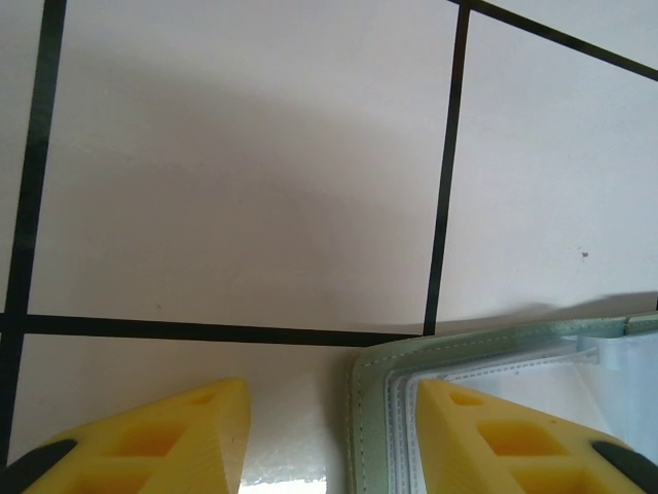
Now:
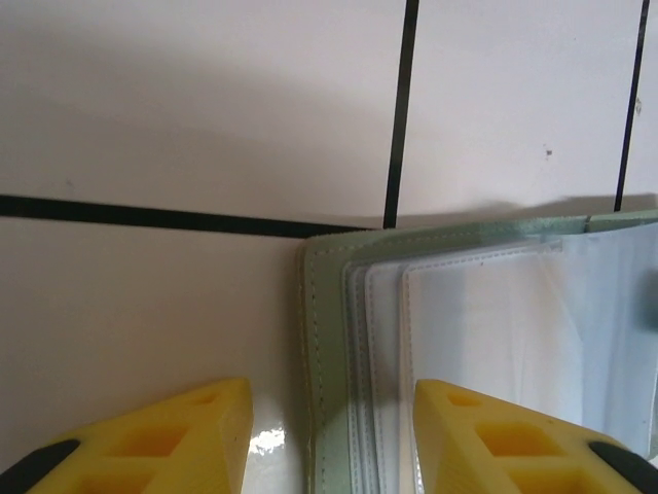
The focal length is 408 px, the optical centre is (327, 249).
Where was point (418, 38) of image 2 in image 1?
[457, 162]
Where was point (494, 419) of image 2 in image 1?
on the gripper
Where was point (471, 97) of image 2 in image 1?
[507, 209]
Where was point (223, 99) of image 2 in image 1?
[285, 229]
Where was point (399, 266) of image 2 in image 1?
[438, 375]
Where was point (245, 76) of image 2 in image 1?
[304, 208]
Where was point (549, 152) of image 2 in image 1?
[585, 254]
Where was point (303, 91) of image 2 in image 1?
[354, 217]
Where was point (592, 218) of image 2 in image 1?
[631, 320]
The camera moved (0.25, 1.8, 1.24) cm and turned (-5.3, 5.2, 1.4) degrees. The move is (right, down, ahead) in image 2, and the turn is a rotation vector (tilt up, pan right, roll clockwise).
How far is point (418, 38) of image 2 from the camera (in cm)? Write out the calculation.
In image 1: (457, 162)
Lens distortion: small
Without the rotation = (457, 162) rotated by (5.3, -5.2, -1.4) degrees = (417, 122)
Parallax in y = 122 − 38 = 84 px
Pixels from centre = 122 − 249 = -127 px
Depth = (focal length × move down − pixels from centre × move ahead) ÷ parallax = (408 × 1.8 − (-127) × 1.24) ÷ 84 = (734.4 − (-157.48)) ÷ 84 = 891.88 ÷ 84 = 10.6 cm
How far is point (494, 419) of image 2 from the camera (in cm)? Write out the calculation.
In image 1: it moves with the camera, so can't triangulate
Estimated depth ≈ 7.0 cm
